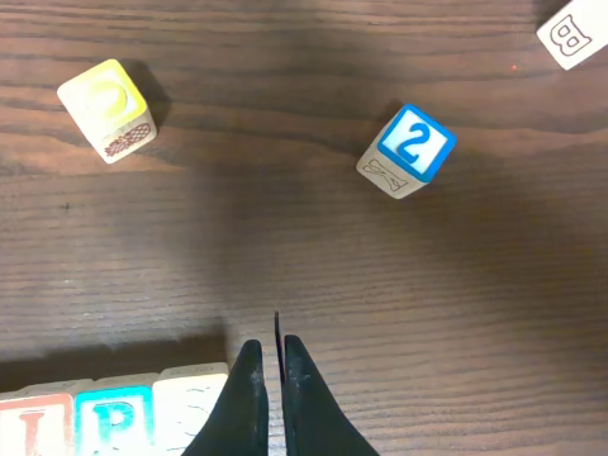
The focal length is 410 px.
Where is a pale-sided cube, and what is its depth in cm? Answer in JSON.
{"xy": [99, 95], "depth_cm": 17.7}
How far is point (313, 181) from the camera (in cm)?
21.3
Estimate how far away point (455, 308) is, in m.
0.21
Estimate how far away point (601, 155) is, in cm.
23.3
